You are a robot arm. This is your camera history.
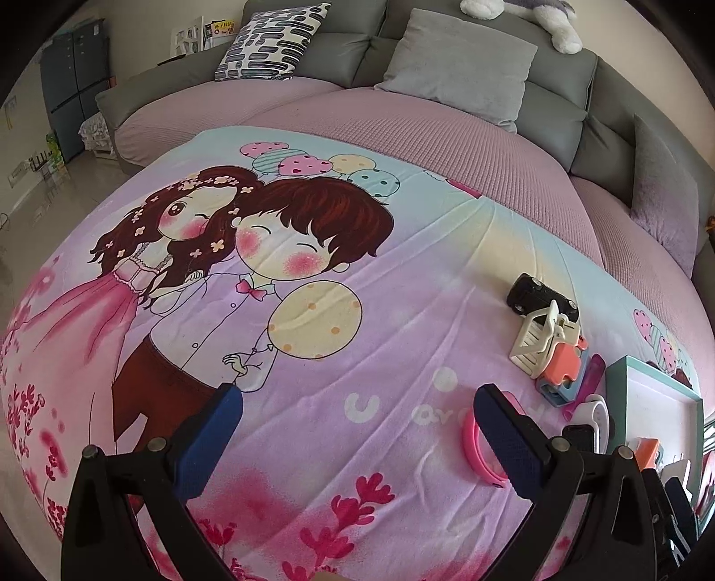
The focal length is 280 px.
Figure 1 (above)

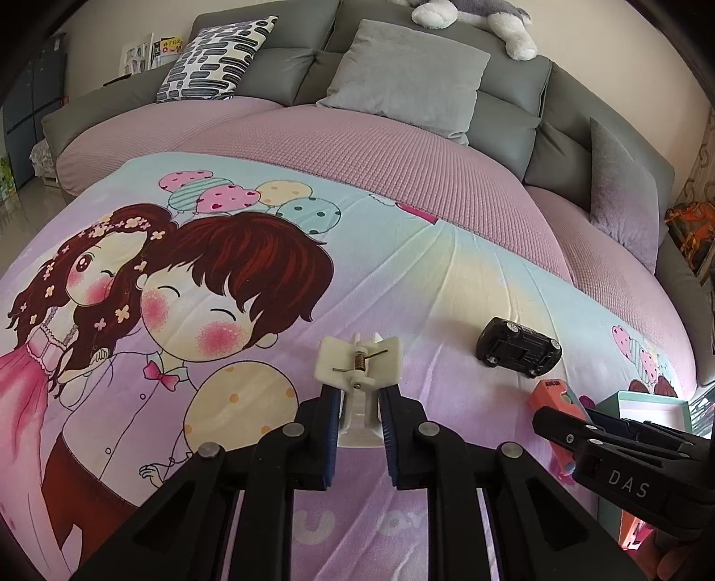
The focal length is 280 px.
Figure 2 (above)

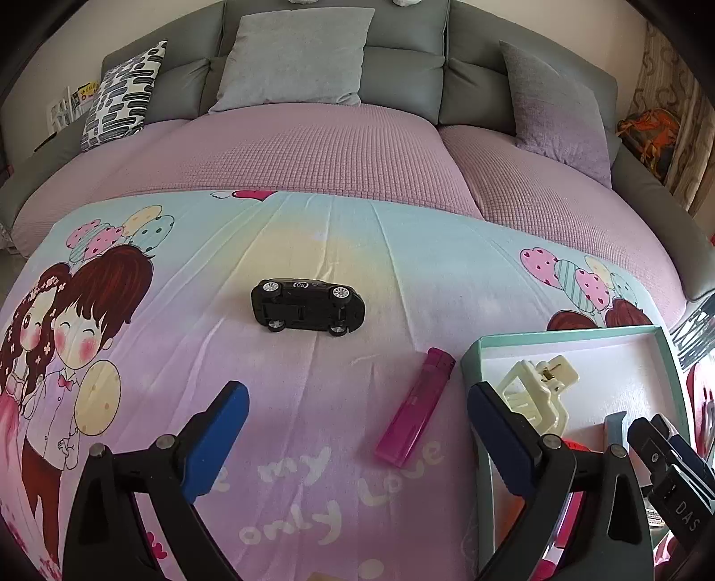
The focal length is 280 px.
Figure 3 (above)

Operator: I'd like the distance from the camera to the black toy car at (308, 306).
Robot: about 16.9 centimetres
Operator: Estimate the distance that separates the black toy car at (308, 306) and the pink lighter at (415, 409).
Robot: about 9.0 centimetres
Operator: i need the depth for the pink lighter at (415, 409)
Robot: about 15.1 centimetres
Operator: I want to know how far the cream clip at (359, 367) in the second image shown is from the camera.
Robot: about 11.0 centimetres
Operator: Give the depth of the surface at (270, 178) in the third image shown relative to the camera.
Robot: about 32.2 centimetres
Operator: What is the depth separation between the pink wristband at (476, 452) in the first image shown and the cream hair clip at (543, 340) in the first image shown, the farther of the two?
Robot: about 2.3 centimetres
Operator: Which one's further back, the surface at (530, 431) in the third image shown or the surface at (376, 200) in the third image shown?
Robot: the surface at (376, 200) in the third image shown
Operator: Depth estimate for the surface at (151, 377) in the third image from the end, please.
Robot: about 14.8 centimetres
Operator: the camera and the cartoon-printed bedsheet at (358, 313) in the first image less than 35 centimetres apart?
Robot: yes
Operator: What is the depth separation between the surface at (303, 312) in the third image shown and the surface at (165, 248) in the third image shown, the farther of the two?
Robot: about 4.4 centimetres
